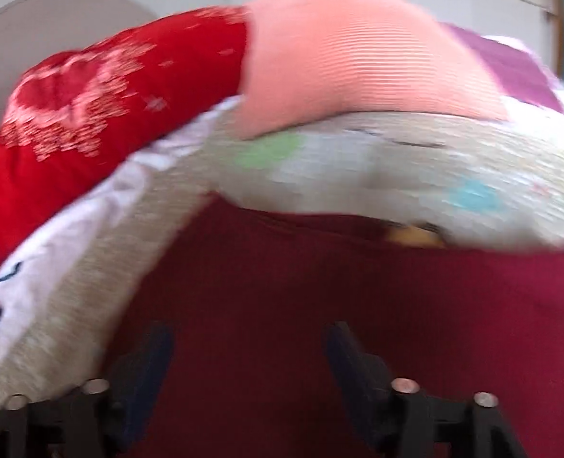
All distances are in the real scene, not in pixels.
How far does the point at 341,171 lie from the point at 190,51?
1.190 feet

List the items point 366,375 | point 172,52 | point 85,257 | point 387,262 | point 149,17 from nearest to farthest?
point 366,375
point 387,262
point 85,257
point 172,52
point 149,17

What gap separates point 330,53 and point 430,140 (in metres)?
0.162

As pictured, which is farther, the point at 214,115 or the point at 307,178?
the point at 214,115

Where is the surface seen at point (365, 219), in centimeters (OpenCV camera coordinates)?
(7.3, -0.9, 25.1)

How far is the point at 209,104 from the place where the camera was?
0.508 metres

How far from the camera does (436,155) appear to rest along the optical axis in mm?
302

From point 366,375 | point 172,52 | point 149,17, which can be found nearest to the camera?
point 366,375

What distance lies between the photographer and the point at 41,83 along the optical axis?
36.3 cm

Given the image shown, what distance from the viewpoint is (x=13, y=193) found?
11.69 inches

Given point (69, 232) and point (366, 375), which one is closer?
point (366, 375)

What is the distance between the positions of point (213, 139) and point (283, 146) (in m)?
0.120

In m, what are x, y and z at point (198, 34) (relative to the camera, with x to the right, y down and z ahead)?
(-0.143, -0.374, 0.458)

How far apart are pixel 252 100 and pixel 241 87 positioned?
205 millimetres

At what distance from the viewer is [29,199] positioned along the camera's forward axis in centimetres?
31.8

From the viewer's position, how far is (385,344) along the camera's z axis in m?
0.167

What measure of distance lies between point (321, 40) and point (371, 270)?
299mm

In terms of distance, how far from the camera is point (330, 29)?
1.064ft

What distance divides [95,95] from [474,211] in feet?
1.713

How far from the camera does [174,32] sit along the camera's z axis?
44.7 cm

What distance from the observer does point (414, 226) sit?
0.804 ft

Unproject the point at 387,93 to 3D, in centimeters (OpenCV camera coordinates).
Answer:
(14.1, -17.6, 34.0)

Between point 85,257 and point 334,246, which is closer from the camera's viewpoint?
point 334,246
